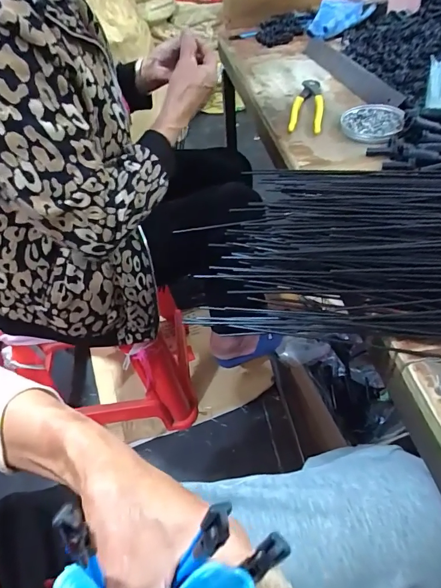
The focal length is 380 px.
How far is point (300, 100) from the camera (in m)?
0.602
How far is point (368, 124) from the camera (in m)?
0.548
